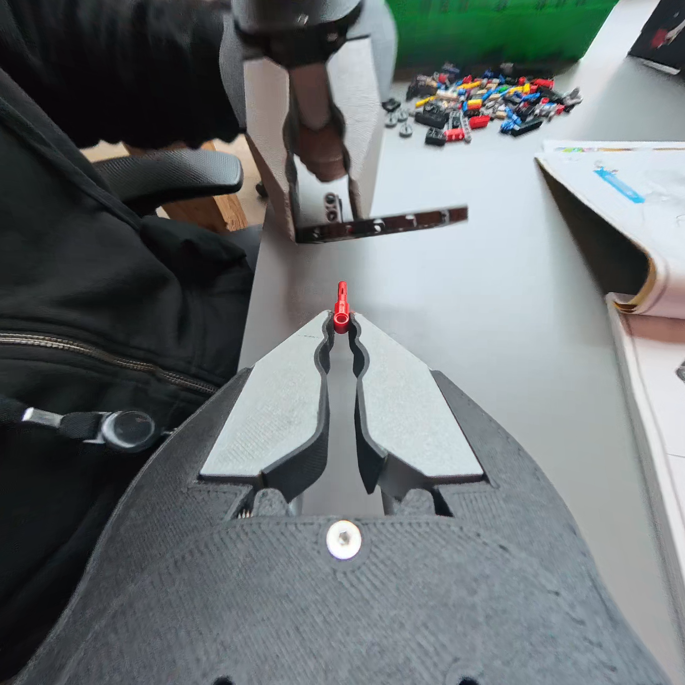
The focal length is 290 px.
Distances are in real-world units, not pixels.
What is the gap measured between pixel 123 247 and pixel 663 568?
15.22 inches

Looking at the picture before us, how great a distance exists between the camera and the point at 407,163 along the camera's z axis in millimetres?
314

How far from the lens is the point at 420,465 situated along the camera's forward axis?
0.217 ft

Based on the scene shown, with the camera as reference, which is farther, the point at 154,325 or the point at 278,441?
the point at 154,325

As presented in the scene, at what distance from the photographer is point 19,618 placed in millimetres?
178

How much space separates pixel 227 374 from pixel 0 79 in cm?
24.7

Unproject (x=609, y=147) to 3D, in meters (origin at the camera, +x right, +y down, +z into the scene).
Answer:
(0.286, -0.209, 0.308)

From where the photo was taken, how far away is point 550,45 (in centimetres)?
38.5

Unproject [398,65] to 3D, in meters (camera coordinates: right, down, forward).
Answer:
(0.080, -0.398, 0.413)

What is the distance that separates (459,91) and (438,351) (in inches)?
14.18

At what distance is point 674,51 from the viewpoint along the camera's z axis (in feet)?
1.191

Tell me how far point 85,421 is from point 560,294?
1.105 ft

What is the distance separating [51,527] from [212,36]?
1.194 feet

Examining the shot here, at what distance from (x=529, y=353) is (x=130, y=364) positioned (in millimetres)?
286

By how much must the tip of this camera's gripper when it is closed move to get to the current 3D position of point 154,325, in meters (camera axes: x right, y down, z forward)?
(-0.144, 0.001, 0.068)

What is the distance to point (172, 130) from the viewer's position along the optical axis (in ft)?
0.949

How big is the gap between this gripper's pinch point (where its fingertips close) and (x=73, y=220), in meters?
0.209

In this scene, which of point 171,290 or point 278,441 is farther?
point 171,290

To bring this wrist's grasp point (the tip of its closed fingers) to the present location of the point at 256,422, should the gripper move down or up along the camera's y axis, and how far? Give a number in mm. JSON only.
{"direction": "down", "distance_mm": 35}

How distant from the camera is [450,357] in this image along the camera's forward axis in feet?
0.684

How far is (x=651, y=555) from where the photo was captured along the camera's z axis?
0.497ft

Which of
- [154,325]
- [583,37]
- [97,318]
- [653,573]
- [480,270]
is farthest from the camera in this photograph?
[583,37]

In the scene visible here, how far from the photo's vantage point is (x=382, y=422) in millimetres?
77

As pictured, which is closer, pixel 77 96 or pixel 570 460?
pixel 570 460

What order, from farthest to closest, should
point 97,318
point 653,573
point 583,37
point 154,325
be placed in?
point 583,37 > point 154,325 > point 97,318 > point 653,573

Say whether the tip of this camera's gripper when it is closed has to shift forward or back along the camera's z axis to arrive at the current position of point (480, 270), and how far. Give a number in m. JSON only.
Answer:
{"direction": "forward", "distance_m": 0.090}

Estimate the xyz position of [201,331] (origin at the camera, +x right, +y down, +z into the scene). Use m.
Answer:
(-0.117, -0.009, 0.237)
